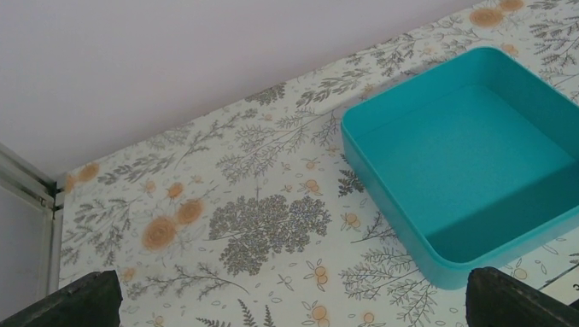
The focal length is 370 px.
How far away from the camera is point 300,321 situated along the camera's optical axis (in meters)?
0.33

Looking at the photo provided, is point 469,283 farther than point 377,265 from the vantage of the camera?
No

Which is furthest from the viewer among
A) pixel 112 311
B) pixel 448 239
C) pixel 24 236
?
pixel 24 236

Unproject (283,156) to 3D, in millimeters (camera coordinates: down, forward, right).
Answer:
(-8, 433, -7)

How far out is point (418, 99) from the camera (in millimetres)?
409

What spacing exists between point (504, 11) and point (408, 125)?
9.15 inches

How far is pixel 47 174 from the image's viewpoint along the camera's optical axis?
506 millimetres

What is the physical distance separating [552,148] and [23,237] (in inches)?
23.67

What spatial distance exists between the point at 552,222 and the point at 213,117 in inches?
15.12

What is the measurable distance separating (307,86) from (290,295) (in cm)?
26.8

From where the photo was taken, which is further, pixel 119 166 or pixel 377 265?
pixel 119 166

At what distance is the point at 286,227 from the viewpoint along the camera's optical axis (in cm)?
38.1

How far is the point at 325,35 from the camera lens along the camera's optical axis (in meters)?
0.49

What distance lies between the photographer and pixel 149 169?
467 mm

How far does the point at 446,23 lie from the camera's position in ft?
1.63

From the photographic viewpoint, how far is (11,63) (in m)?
0.38

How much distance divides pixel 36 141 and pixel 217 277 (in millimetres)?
303

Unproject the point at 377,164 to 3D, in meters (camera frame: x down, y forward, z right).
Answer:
(0.001, 0.394, 0.094)

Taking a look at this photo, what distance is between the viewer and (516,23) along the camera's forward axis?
0.47 metres

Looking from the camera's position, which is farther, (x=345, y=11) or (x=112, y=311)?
(x=345, y=11)

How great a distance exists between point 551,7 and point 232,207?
475mm

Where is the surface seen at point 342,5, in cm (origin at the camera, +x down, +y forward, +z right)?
(-20.1, 46.7, 6.8)

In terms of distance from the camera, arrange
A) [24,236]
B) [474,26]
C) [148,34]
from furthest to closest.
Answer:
[474,26] > [24,236] > [148,34]
